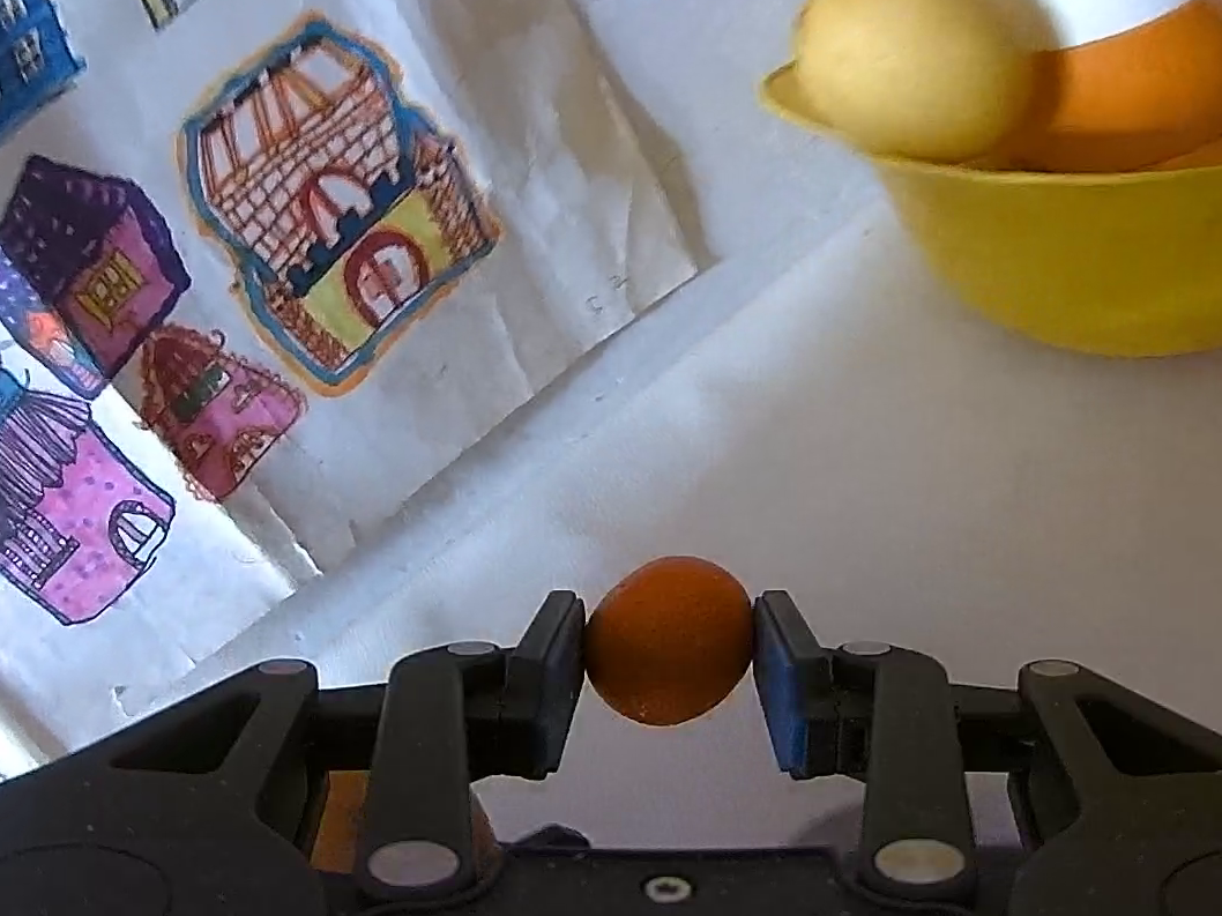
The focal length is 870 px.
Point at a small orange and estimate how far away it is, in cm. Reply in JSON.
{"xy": [668, 640], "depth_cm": 13.7}
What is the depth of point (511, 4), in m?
0.25
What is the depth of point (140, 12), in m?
0.19
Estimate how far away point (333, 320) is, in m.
0.26
